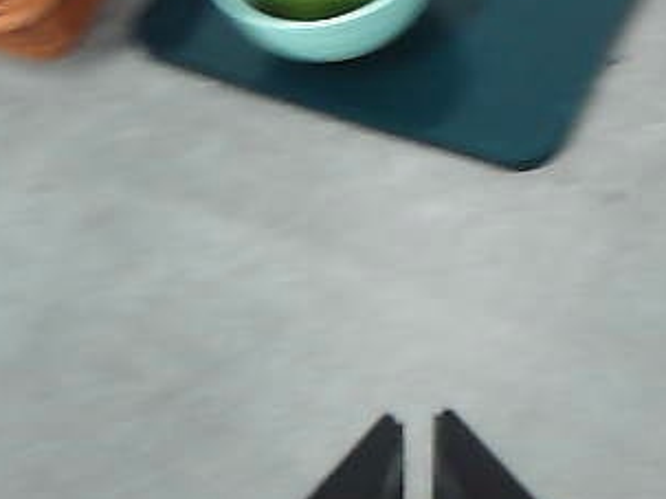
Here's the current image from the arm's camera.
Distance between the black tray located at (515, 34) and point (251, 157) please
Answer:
Approx. 15.6 cm
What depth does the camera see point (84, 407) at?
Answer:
Approx. 47.0 cm
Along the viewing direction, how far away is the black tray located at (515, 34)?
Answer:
Approx. 52.4 cm
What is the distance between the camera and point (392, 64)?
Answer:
Approx. 53.3 cm
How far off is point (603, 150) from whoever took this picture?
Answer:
Approx. 47.7 cm
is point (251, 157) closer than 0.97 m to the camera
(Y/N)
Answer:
Y
